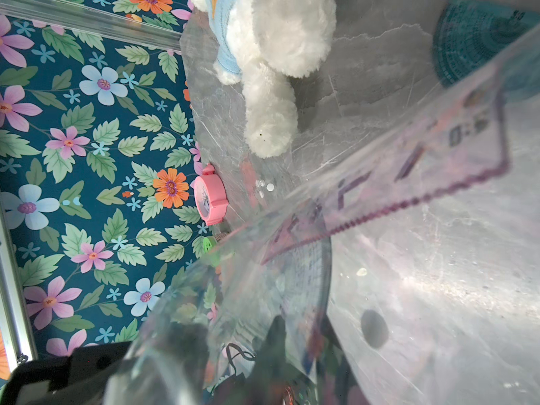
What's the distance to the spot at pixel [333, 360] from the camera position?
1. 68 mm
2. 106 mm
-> 1
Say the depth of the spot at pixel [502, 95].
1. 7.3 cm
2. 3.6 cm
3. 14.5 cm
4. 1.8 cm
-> 3
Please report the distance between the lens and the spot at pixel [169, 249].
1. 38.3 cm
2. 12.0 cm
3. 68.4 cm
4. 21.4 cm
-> 3
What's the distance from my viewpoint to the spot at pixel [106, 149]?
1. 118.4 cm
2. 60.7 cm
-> 2
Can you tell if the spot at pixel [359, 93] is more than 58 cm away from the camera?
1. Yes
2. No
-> 2
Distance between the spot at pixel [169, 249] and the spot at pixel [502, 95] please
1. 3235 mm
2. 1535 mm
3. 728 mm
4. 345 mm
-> 3
